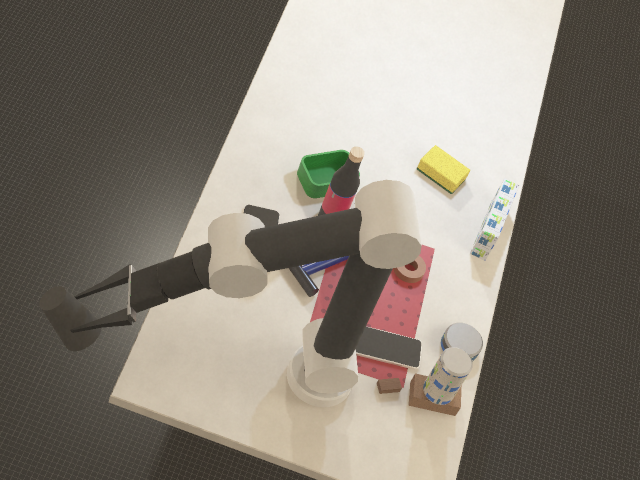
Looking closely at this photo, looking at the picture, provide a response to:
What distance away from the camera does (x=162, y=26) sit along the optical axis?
3997 mm

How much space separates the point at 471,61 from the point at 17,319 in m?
1.334

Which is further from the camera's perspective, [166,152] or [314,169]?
[166,152]

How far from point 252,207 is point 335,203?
0.186m

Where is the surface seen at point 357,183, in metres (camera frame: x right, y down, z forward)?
(0.080, -0.120, 2.699)

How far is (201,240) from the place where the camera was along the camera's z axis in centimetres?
270.1

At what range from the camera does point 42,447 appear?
306.5 cm

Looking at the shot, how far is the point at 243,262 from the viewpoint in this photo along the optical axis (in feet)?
7.145

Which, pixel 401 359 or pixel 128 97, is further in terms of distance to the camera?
pixel 128 97

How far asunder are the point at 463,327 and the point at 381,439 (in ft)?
1.064

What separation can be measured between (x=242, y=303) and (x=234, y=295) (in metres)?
0.385

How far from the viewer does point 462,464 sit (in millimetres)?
3314

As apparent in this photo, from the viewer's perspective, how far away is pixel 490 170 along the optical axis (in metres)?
3.024

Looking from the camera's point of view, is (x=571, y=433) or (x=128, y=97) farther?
(x=128, y=97)

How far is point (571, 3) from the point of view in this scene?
14.921 feet

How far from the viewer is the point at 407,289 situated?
2.754m

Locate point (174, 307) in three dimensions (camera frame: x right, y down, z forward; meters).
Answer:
(-0.296, 0.137, 2.585)
